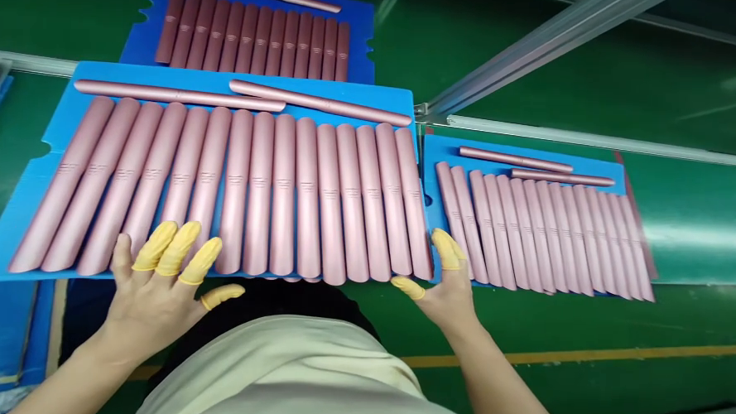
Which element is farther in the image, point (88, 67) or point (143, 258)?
point (88, 67)

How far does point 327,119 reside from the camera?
1.165 feet

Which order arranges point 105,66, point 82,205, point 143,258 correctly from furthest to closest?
point 105,66 > point 82,205 > point 143,258

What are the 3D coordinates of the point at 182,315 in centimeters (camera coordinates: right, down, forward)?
(-15.8, 12.5, 21.4)

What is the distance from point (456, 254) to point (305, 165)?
0.761 ft

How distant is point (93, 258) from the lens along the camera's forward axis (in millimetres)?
216

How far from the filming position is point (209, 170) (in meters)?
0.280

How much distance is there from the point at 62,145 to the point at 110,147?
0.051 metres

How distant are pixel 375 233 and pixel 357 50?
51.9 cm

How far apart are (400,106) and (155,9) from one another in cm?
52.6

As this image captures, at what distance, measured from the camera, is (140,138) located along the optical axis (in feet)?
0.823

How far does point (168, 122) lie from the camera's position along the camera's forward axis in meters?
0.269

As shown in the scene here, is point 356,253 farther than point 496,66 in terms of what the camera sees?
No

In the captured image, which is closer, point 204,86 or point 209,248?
point 209,248

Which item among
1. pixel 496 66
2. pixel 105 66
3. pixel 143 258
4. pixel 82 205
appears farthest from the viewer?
pixel 496 66

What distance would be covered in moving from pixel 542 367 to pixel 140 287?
2.159m

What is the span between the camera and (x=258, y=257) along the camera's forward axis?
0.286m

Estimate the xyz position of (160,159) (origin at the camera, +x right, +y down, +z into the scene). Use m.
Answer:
(-0.245, -0.072, 0.257)

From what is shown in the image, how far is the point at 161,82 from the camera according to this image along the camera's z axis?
25.9 cm

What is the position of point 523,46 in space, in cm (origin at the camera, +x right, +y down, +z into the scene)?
(20.0, -28.0, 36.3)

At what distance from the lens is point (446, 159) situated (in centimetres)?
55.6

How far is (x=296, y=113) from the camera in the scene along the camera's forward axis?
334 mm

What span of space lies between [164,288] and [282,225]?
137 mm
